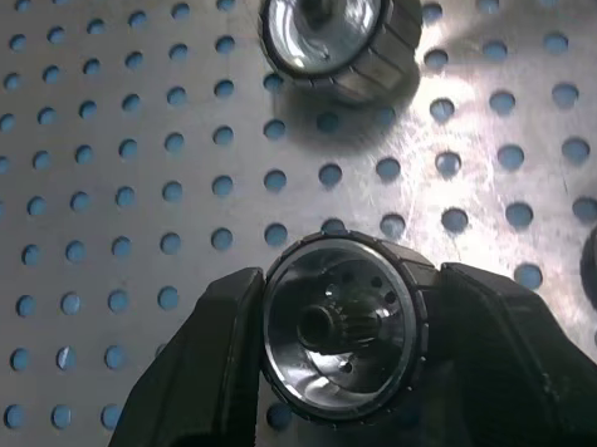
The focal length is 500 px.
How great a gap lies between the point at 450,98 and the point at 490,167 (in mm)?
22

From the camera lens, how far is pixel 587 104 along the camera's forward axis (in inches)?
4.80

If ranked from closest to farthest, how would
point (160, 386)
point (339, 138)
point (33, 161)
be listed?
1. point (160, 386)
2. point (339, 138)
3. point (33, 161)

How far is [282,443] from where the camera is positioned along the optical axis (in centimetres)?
11.5

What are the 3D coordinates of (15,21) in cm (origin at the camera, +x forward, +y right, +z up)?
(17.6, -10.1, 7.2)

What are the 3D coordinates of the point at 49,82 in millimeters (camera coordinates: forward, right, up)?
(165, -83, 47)

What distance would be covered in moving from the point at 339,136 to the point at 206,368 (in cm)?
8.3

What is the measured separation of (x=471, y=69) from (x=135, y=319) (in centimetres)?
11.3

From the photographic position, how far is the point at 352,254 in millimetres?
108

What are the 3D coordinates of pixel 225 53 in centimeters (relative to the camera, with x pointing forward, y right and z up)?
(15.1, -2.2, 5.2)

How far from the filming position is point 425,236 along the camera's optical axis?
0.122m

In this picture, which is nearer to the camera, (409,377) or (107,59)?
(409,377)

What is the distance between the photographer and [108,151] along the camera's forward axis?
15.1 cm

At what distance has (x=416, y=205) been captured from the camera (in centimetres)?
12.5

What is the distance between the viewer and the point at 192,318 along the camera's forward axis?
0.082 m

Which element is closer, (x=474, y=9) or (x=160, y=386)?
(x=160, y=386)

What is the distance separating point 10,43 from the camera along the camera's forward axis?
0.174 meters

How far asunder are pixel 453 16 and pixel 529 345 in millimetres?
101

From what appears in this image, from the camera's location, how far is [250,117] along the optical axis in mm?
143

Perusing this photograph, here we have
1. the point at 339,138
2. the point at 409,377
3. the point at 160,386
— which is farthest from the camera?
the point at 339,138

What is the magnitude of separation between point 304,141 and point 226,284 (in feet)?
0.173

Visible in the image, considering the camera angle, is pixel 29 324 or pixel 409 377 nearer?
pixel 409 377

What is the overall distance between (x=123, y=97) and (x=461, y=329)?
12.1 cm
